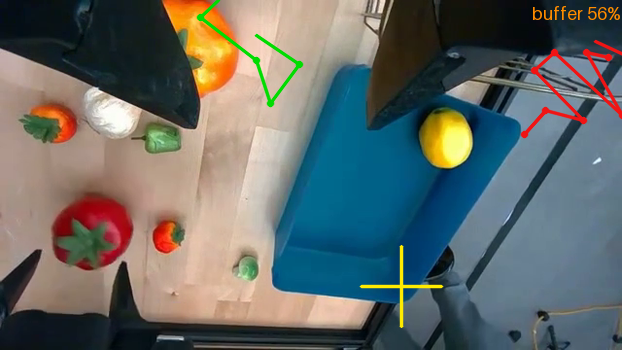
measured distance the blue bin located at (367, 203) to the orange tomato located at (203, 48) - 26.0 cm
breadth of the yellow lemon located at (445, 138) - 5.2 cm
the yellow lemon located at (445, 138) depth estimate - 31.8 cm
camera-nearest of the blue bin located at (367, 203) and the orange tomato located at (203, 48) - the orange tomato
